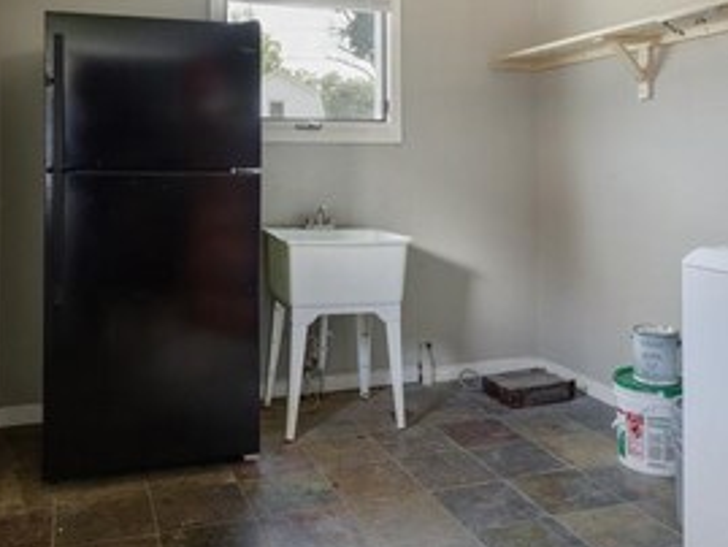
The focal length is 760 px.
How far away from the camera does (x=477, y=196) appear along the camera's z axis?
3796 millimetres

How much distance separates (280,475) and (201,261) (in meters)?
0.79

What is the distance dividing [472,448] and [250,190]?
4.24 ft

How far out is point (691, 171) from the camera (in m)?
2.90

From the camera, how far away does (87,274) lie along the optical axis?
100 inches

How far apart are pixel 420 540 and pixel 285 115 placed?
6.26 ft

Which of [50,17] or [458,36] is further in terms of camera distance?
[458,36]

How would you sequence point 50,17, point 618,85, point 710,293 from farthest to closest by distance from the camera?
1. point 618,85
2. point 50,17
3. point 710,293

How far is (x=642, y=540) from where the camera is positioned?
2347mm

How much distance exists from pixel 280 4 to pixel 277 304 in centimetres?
136

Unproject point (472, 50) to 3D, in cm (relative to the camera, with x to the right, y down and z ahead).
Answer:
(54, -113, 369)

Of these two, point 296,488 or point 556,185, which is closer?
point 296,488

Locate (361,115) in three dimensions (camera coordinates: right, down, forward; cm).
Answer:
(-1, -77, 356)

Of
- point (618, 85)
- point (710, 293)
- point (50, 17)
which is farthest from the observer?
point (618, 85)

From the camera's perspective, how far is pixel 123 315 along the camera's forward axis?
2.61m

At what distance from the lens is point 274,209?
11.3 ft

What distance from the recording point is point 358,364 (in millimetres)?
3690

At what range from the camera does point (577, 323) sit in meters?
3.67

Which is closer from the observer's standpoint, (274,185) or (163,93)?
(163,93)

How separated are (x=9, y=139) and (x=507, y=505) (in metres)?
2.34

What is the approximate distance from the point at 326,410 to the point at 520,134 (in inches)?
65.6

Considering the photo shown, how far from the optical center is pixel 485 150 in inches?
149

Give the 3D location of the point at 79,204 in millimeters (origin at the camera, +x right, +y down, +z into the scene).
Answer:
(-939, -241, 2503)
